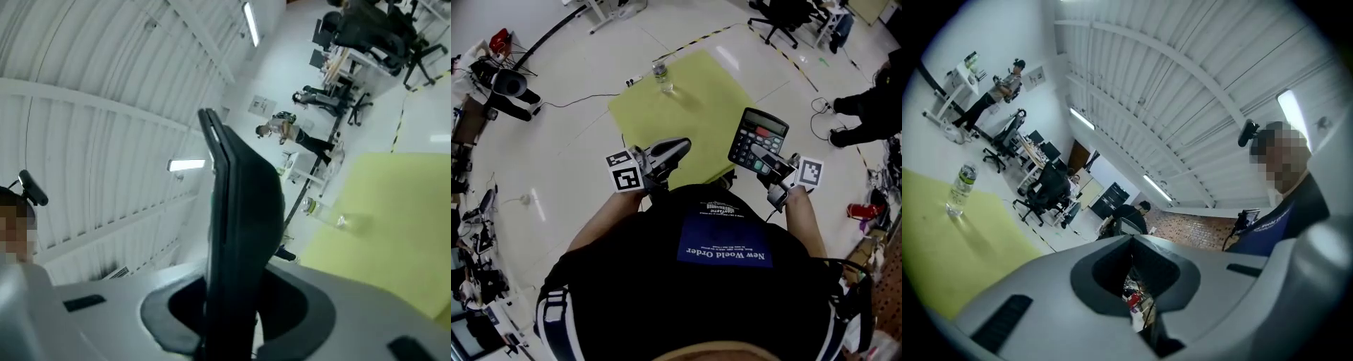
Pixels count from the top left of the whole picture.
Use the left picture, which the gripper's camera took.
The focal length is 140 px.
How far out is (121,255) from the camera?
2316 millimetres

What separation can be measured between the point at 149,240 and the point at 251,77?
15.047ft

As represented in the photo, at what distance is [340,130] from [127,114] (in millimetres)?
3583

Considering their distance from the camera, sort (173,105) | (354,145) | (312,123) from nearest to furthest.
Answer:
(354,145) < (173,105) < (312,123)

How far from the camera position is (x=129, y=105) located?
136.3 cm

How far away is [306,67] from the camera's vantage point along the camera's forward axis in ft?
8.59

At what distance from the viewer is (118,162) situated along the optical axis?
170.8 centimetres

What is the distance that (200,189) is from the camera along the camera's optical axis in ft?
13.15

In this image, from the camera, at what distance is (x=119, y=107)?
1.27 m

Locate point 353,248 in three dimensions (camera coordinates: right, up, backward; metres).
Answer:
(0.402, -0.213, -0.329)

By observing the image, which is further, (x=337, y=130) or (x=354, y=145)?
(x=337, y=130)

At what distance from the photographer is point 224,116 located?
3.56 metres

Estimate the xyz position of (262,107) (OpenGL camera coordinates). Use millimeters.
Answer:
(832, 1686, -3088)

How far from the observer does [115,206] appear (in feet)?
6.22

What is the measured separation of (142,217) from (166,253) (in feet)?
6.80

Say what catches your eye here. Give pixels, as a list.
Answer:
- calculator (237, 237)
- table (409, 226)

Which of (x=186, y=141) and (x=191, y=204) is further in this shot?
(x=191, y=204)

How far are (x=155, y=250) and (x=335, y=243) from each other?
4.18m
